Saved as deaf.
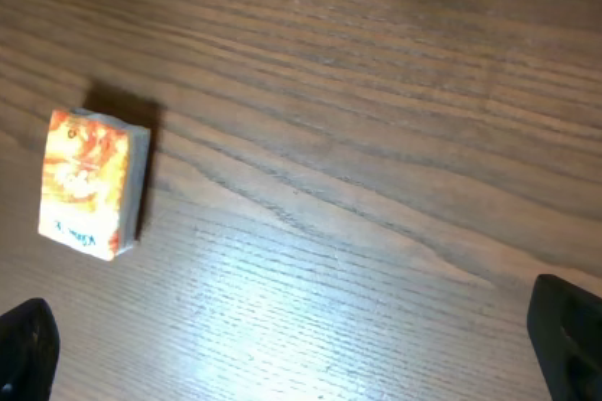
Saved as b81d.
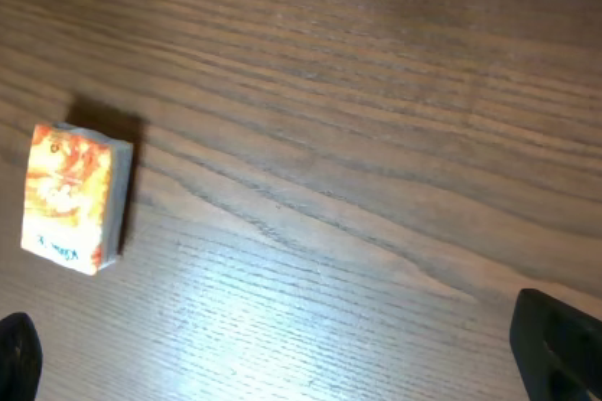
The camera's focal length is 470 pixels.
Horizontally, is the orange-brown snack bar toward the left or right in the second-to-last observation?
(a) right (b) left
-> (b) left
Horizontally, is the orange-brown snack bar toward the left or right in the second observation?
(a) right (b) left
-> (b) left
